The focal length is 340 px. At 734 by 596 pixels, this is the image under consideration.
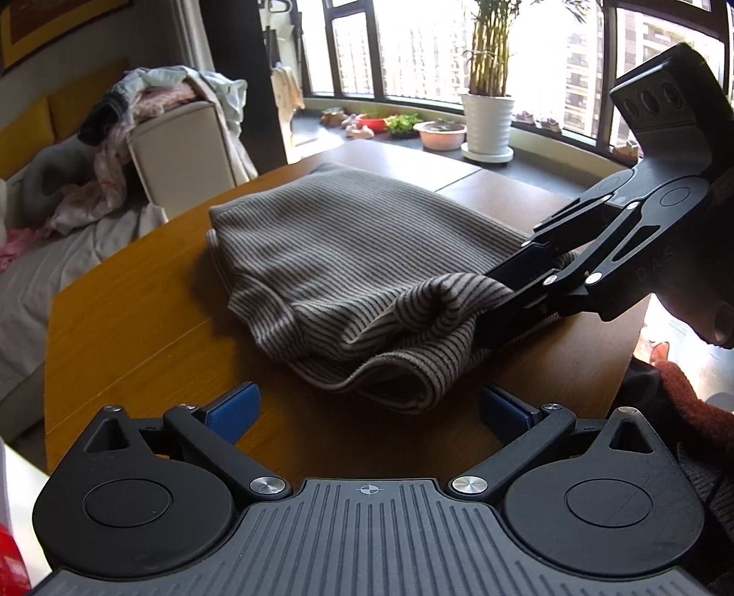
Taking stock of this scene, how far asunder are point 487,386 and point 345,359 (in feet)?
0.260

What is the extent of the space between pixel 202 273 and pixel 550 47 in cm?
208.9

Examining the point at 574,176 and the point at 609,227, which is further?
the point at 574,176

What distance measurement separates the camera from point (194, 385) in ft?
0.687

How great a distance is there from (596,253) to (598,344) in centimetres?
10.8

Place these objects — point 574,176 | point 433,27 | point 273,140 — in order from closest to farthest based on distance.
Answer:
point 273,140 < point 574,176 < point 433,27

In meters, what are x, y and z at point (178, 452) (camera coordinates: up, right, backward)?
(-0.043, -0.054, -0.081)

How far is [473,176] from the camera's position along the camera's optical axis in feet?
1.341

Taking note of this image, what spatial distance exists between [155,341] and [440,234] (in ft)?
0.805

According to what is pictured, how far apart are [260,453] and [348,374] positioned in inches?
2.65

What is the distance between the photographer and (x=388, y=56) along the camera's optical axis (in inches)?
93.10

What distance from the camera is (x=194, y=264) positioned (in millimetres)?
323

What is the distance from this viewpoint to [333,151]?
53.6 centimetres

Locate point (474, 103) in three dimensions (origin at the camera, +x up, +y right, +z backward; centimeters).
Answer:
(107.7, 57.5, -155.5)

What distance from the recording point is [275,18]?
9.065ft

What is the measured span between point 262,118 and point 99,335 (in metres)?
1.265

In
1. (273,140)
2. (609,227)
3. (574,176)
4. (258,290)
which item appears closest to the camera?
(609,227)

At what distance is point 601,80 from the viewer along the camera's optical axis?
121.7 cm

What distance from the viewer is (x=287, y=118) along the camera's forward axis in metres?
1.567

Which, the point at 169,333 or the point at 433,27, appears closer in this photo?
the point at 169,333

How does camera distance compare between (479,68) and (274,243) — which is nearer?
(274,243)

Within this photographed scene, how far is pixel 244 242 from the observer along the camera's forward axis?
27.0 cm

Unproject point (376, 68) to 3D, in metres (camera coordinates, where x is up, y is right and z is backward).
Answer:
(2.070, 0.086, -2.507)
